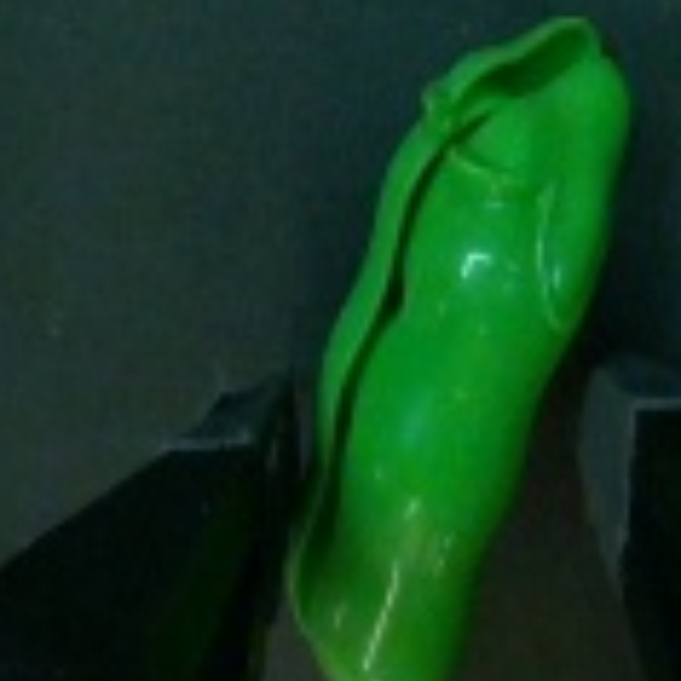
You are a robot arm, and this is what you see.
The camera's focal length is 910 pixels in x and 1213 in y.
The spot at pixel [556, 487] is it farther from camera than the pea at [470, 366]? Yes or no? yes
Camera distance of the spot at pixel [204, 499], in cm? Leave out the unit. 10.3
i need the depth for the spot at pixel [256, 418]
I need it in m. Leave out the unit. 0.124
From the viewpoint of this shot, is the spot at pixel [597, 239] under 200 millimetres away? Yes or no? yes
